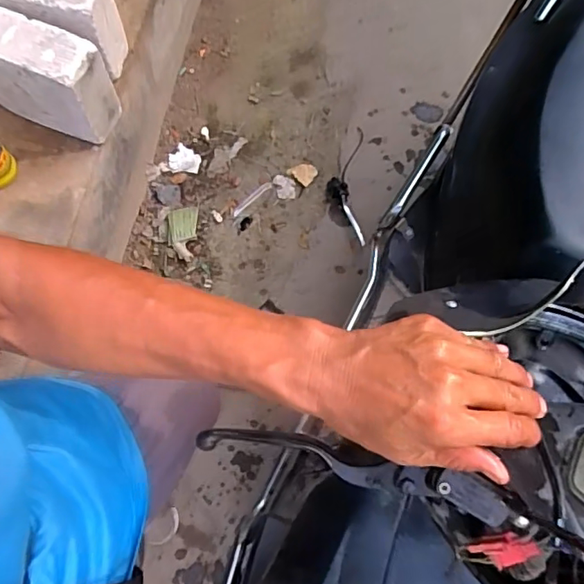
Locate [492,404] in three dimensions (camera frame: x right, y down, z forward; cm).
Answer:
(12.6, 7.1, 34.0)

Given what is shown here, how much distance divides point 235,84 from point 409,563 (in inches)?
62.15

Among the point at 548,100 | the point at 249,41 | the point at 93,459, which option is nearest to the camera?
the point at 93,459

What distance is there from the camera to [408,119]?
170.0 cm

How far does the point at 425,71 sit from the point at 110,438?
1572 mm

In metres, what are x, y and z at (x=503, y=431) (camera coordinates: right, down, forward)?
(0.129, 0.085, 0.329)

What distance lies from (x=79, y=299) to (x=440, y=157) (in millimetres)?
1035

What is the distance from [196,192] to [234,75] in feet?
1.51

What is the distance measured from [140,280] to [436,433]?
21.9 cm

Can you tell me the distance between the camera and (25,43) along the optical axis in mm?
889

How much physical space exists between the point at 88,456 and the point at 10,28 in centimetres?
77.5

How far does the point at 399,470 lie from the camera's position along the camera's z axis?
1.353ft

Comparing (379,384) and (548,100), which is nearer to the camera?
(379,384)

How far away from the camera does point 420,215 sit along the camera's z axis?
1134mm

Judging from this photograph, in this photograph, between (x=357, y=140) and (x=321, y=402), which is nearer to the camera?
(x=321, y=402)

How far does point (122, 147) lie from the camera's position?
3.977 ft

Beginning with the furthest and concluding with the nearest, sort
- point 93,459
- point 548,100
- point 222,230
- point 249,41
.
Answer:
point 249,41 > point 222,230 > point 548,100 > point 93,459

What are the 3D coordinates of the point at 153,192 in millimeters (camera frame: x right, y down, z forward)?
(-404, -289, 1553)

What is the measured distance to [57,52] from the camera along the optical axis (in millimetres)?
895

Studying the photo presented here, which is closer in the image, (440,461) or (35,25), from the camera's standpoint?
(440,461)

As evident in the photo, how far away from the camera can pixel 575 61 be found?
82.8 centimetres

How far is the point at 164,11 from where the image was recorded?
1.31 m

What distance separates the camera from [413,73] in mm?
1709
